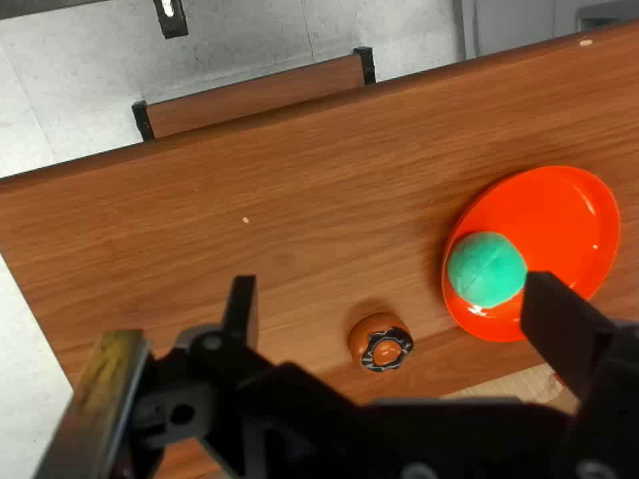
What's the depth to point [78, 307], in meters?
That's 0.402 m.

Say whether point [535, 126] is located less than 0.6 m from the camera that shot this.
yes

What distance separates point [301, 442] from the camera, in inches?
I'd estimate 3.2 in.

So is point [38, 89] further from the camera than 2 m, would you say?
no

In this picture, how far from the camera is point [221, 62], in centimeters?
102.1 cm.

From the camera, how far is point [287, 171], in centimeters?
Looks like 40.2 cm.

